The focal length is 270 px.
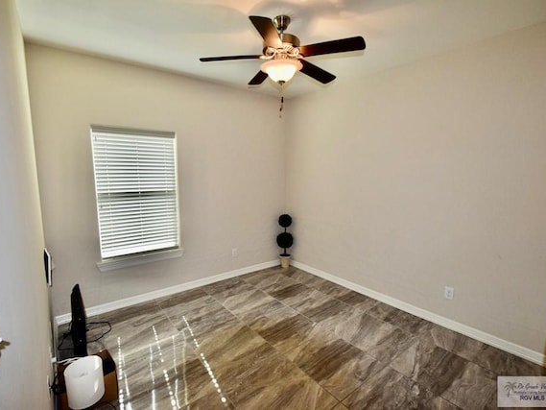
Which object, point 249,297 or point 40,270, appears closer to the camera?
point 40,270

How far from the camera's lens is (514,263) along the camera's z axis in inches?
95.1

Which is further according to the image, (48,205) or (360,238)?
(360,238)

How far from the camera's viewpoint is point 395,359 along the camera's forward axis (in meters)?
2.33

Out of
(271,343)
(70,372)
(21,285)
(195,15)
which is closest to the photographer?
(21,285)

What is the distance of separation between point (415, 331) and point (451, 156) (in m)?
1.74

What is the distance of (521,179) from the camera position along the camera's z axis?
2333mm

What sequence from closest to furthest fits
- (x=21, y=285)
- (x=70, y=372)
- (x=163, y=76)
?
(x=21, y=285)
(x=70, y=372)
(x=163, y=76)

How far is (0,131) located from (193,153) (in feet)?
8.13

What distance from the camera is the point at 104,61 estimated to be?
8.94 ft

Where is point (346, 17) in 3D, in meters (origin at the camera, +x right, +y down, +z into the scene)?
(0.56, -1.44, 2.11)

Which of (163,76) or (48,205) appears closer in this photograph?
(48,205)

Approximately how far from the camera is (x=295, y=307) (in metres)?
3.17

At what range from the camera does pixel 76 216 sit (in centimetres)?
270

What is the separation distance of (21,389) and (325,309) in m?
2.76

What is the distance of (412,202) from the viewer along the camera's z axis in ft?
9.88

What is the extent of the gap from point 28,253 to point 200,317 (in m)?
1.95

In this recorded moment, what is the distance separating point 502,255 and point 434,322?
0.95m

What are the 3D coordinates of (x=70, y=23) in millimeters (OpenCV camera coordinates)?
(-1613, -1441, 2086)

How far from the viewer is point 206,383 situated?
2.03 meters

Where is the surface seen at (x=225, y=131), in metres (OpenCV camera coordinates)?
(-0.66, -1.01, 3.67)

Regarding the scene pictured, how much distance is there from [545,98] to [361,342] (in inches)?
98.2

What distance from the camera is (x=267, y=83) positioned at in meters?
3.57
